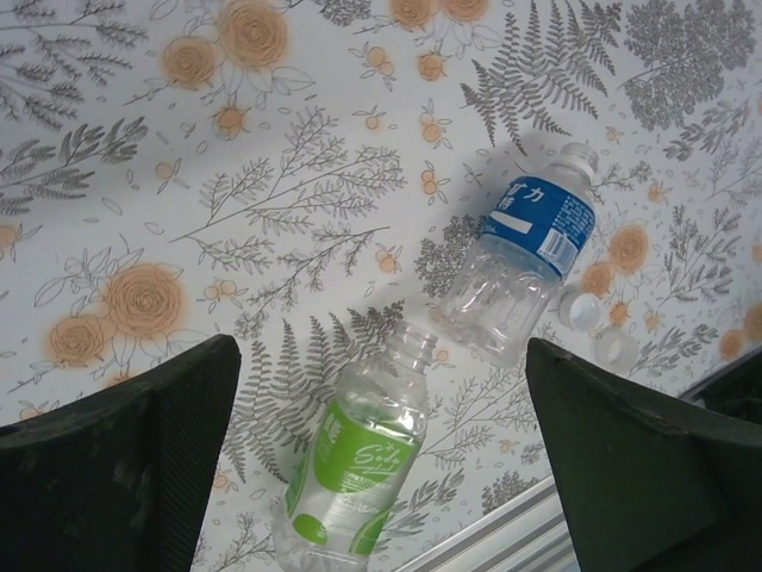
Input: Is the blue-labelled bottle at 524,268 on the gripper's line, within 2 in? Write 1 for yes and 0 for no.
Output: 0
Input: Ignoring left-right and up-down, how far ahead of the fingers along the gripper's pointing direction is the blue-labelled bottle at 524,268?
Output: 4.5 in.
